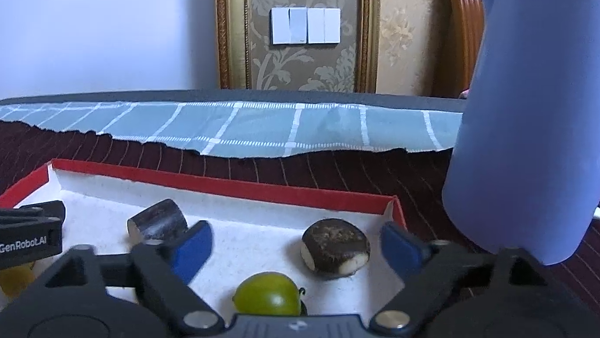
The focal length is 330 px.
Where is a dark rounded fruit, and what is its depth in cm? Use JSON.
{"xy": [336, 248], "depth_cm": 18.7}
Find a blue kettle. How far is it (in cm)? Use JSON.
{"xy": [544, 105], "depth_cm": 16.3}
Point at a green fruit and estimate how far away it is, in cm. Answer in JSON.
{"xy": [269, 294], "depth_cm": 14.6}
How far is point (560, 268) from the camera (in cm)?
17.9
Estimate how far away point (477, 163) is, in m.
0.219
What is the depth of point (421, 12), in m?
0.858
